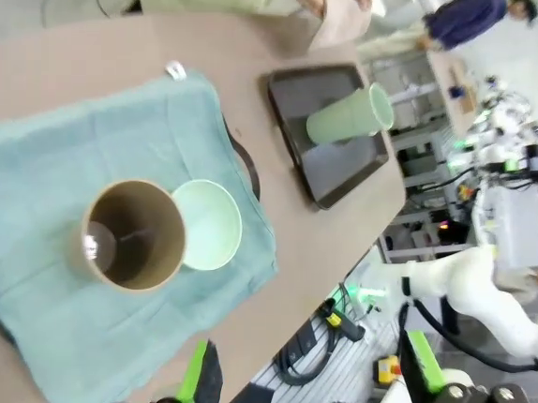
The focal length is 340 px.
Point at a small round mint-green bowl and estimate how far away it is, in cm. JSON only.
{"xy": [209, 211], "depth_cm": 42.7}
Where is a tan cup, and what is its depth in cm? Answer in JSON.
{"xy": [128, 241], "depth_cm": 35.9}
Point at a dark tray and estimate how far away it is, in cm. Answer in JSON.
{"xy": [332, 169], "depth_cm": 72.5}
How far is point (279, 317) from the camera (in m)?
0.567
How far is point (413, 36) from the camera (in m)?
2.126
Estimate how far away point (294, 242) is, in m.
0.615
